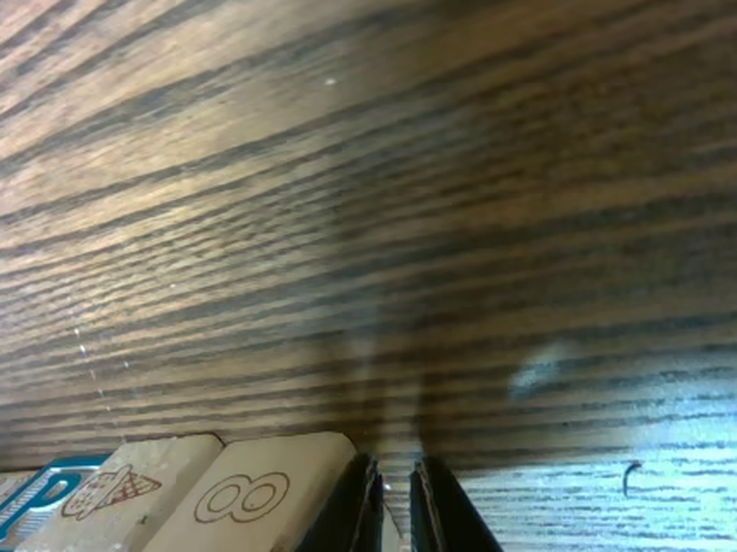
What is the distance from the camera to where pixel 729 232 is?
6.3cm

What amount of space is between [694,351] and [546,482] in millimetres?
33

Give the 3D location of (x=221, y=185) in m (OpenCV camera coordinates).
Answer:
(-0.022, -0.014, 0.086)

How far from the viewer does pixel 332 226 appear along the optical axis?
8.2 cm

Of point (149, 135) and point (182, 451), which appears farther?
point (182, 451)

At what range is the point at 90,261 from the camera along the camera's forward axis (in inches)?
4.11

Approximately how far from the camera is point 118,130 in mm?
88

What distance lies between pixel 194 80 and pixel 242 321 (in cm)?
4.0

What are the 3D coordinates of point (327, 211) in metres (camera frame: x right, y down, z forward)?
(-0.006, -0.009, 0.081)

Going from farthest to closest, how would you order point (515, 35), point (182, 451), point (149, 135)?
1. point (182, 451)
2. point (149, 135)
3. point (515, 35)

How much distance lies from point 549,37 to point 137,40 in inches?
2.21

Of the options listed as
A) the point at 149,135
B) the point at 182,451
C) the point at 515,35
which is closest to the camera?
the point at 515,35

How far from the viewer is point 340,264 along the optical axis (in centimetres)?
8.5

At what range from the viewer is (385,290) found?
0.084 metres

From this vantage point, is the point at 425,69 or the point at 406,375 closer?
the point at 425,69

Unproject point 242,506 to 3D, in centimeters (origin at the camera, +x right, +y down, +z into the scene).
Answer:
(-2.0, 3.8, 9.1)

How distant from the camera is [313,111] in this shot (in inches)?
2.96

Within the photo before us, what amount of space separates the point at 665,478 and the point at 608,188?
4.6 cm

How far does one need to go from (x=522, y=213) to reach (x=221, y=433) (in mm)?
76

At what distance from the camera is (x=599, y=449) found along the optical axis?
0.272 ft

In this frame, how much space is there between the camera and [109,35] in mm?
81
